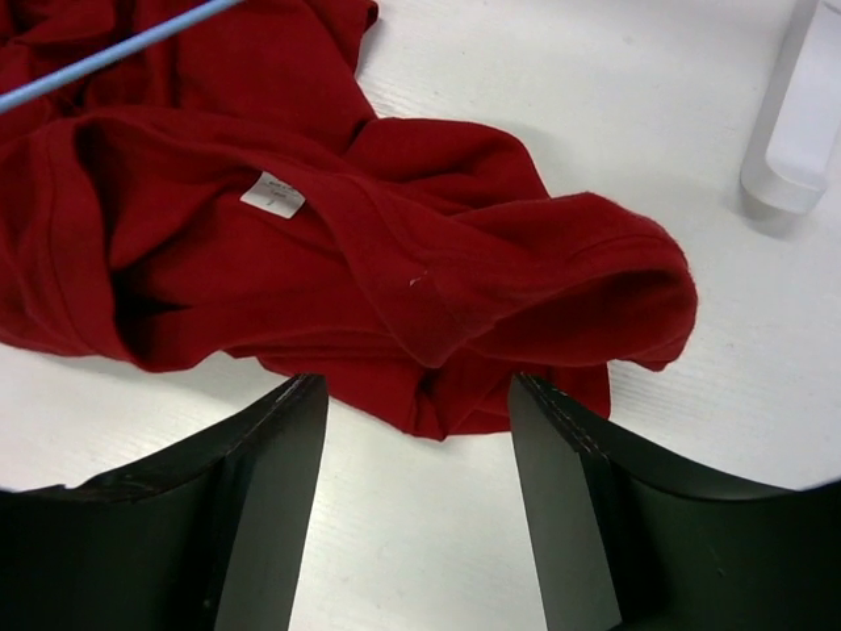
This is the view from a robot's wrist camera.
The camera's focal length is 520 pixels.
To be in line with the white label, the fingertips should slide 59 millimeters left.
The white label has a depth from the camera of 211 millimeters.
